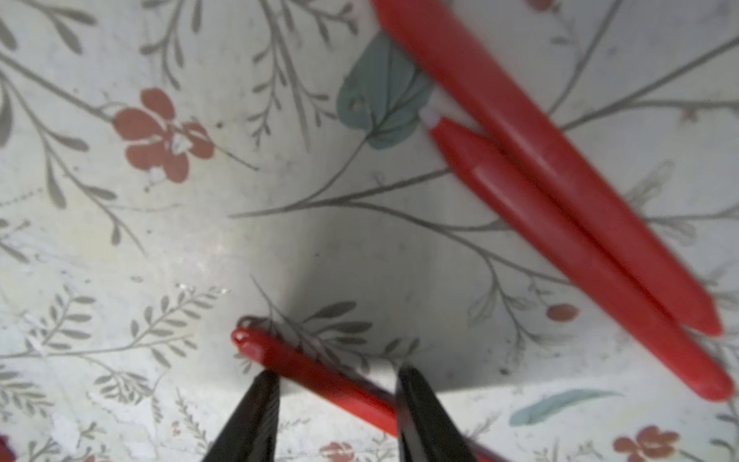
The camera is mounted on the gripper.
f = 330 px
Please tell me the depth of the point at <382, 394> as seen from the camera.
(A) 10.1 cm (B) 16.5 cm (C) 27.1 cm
(A) 10.1 cm
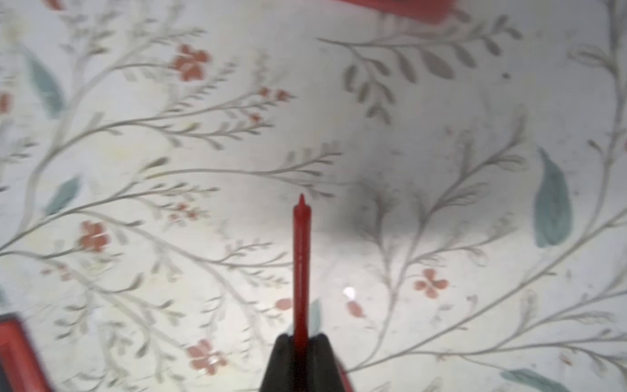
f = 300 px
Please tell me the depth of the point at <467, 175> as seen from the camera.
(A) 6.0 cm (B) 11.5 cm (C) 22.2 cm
(B) 11.5 cm
